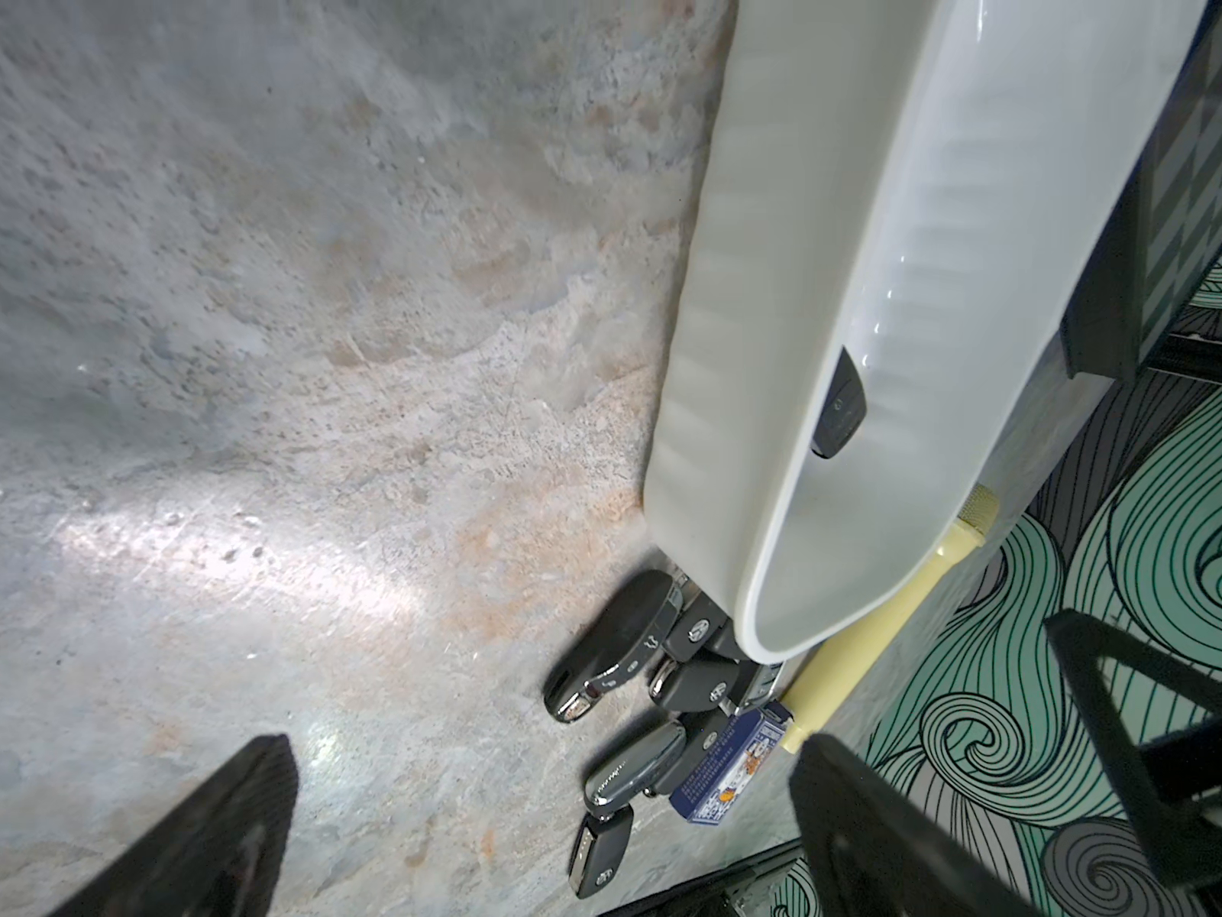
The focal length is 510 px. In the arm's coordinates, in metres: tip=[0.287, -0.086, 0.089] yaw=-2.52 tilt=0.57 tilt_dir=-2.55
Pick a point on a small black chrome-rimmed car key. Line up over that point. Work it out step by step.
Small black chrome-rimmed car key: at (688, 685)
Spot straight below the gripper: (395, 531)
Gap right in the picture ~ 0.138 m
Gap up in the picture ~ -0.140 m
Picture right, in the arm's axes = (cos(yaw), sin(yaw)) = (cos(-2.52), sin(-2.52)) = (-0.813, -0.582)
Picture up, in the arm's axes = (-sin(yaw), cos(yaw)) = (0.582, -0.813)
Move = gap right * picture right + gap up * picture up = 0.138 * (-0.813, -0.582) + (-0.140) * (0.582, -0.813) = (-0.194, 0.034) m
Goal = tip + move = (0.287, -0.086) + (-0.194, 0.034) = (0.093, -0.052) m
Length of the move = sqrt((-0.194)**2 + 0.034**2) = 0.197 m
Lined up before moving (within 0.02 m)? 0.197 >= 0.02, so no
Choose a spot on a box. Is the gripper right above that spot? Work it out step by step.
Box: at (703, 797)
Spot straight below the gripper: (395, 531)
Gap right in the picture ~ 0.180 m
Gap up in the picture ~ -0.271 m
Picture right, in the arm's axes = (cos(yaw), sin(yaw)) = (cos(-2.52), sin(-2.52)) = (-0.813, -0.582)
Picture up, in the arm's axes = (-sin(yaw), cos(yaw)) = (0.582, -0.813)
Move = gap right * picture right + gap up * picture up = 0.180 * (-0.813, -0.582) + (-0.271) * (0.582, -0.813) = (-0.304, 0.116) m
Goal = tip + move = (0.287, -0.086) + (-0.304, 0.116) = (-0.017, 0.030) m
Length of the move = sqrt((-0.304)**2 + 0.116**2) = 0.325 m
Lined up (within 0.02 m)? 0.325 >= 0.02, so no
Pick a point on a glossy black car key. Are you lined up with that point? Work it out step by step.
Glossy black car key: at (637, 766)
Spot straight below the gripper: (395, 531)
Gap right in the picture ~ 0.106 m
Gap up in the picture ~ -0.178 m
Picture right, in the arm's axes = (cos(yaw), sin(yaw)) = (cos(-2.52), sin(-2.52)) = (-0.813, -0.582)
Picture up, in the arm's axes = (-sin(yaw), cos(yaw)) = (0.582, -0.813)
Move = gap right * picture right + gap up * picture up = 0.106 * (-0.813, -0.582) + (-0.178) * (0.582, -0.813) = (-0.190, 0.083) m
Goal = tip + move = (0.287, -0.086) + (-0.190, 0.083) = (0.097, -0.003) m
Length of the move = sqrt((-0.190)**2 + 0.083**2) = 0.207 m
Lined up (within 0.02 m)? 0.207 >= 0.02, so no
